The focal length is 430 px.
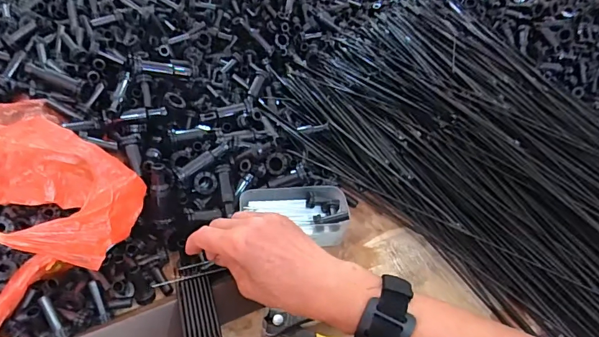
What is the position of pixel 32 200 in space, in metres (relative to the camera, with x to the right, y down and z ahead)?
(-0.228, 0.028, 0.362)

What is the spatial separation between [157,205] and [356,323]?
0.779ft

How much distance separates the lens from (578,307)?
0.398m

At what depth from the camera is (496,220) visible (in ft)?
1.568

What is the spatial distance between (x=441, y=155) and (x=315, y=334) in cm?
28.0

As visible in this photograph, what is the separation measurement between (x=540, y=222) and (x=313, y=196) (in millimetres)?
248

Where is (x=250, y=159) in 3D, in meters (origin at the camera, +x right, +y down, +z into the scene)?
(-0.055, -0.008, 0.479)

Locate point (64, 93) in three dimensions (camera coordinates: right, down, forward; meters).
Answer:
(-0.258, -0.081, 0.477)

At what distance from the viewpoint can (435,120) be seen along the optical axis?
550 mm

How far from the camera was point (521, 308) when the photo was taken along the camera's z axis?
0.426m

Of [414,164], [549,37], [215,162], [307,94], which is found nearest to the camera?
[215,162]

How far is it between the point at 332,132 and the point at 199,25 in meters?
0.253

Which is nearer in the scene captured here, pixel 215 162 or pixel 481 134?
pixel 215 162

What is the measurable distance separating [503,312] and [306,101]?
371mm

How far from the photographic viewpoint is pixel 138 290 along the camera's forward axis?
0.392 metres

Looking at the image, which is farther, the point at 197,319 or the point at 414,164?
the point at 414,164

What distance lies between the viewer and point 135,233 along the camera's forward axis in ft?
1.415

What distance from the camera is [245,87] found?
60.0 cm

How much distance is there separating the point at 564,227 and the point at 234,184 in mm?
357

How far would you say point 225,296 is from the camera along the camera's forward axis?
1.291 feet

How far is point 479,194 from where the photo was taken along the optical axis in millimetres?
500

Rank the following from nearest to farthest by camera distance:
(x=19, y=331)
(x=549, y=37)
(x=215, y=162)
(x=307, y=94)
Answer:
(x=19, y=331), (x=215, y=162), (x=307, y=94), (x=549, y=37)

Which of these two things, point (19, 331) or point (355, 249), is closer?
point (19, 331)
